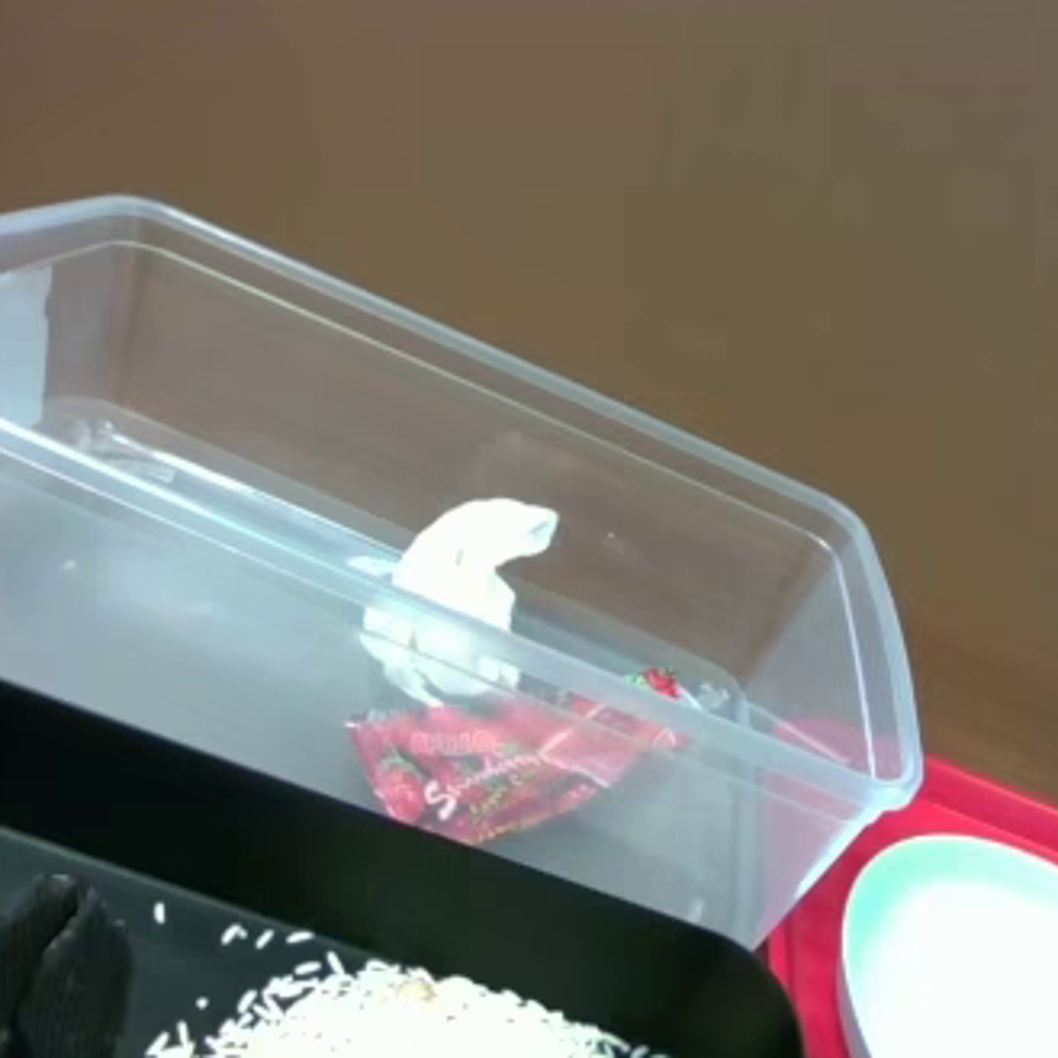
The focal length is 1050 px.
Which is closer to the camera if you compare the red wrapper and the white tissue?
the red wrapper
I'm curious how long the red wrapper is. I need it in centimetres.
7.2 centimeters
